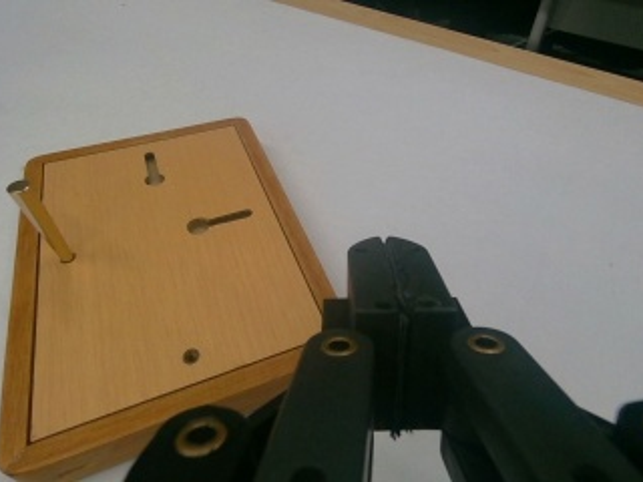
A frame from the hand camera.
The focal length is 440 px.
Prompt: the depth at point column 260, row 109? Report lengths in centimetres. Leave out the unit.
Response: 32

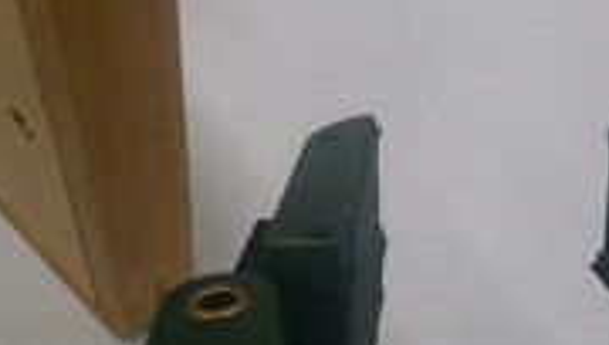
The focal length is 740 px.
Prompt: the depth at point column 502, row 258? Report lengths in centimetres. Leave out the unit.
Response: 21

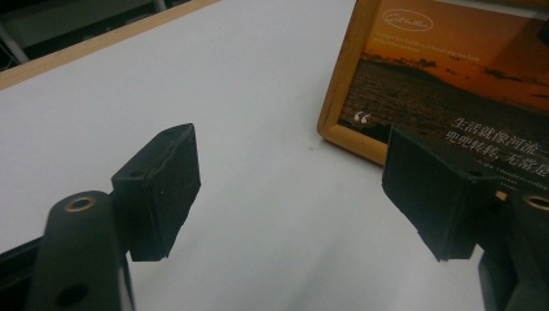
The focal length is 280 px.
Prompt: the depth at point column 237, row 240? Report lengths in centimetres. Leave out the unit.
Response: 17

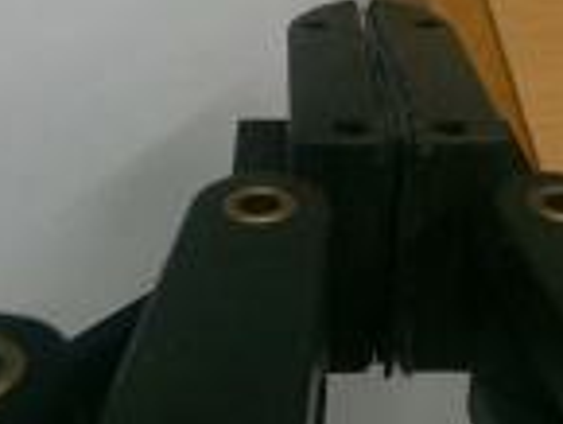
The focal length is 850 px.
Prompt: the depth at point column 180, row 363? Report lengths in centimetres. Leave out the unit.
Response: 6

